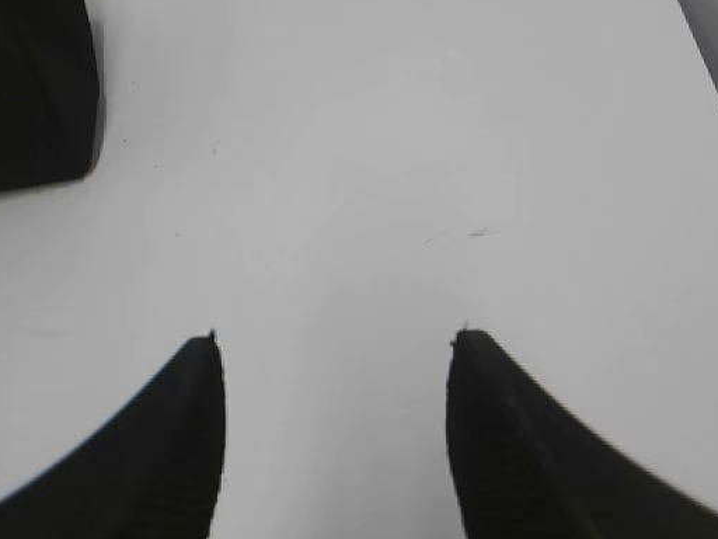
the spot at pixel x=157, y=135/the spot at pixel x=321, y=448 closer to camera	spot at pixel x=321, y=448
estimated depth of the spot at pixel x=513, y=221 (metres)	0.393
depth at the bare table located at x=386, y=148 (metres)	0.419
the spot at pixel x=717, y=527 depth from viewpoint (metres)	0.069
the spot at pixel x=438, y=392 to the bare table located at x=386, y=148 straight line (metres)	0.158
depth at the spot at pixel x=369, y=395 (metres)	0.338
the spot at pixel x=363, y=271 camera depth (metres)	0.374
